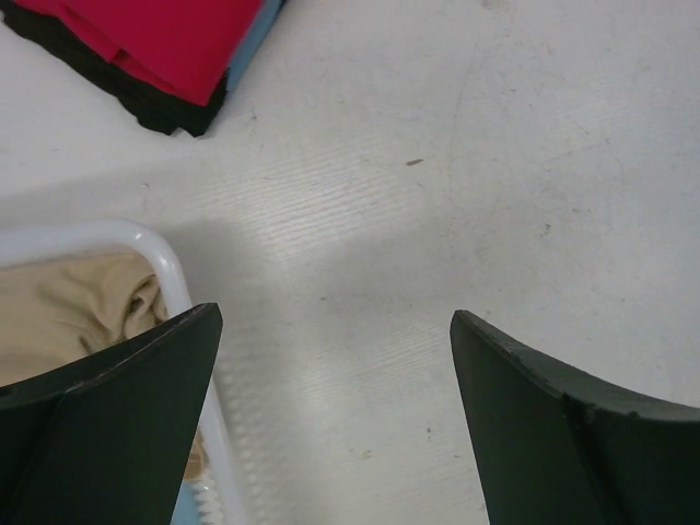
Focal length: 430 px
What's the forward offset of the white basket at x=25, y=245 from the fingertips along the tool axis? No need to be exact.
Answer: Looks like 7 cm.
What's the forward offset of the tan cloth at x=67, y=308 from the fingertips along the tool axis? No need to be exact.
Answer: Looks like 5 cm.
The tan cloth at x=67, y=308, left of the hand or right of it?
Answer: I'm going with left.
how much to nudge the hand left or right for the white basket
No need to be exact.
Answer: 17 cm left, approximately.
